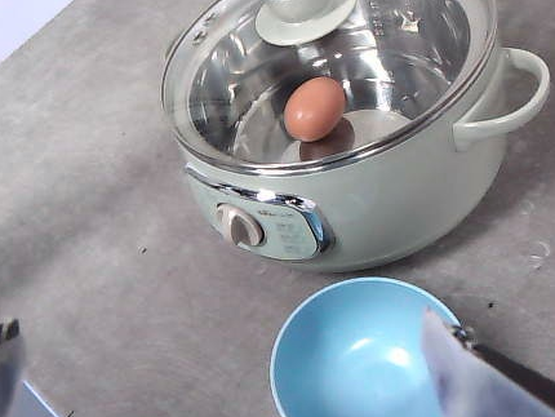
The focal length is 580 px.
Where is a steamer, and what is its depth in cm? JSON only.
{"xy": [400, 218], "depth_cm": 38.2}
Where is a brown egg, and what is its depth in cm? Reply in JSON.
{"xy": [315, 109], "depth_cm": 45.5}
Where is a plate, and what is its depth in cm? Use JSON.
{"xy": [287, 341], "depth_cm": 38.4}
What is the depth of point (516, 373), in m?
0.105
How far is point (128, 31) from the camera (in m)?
0.799
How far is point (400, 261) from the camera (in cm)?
44.5
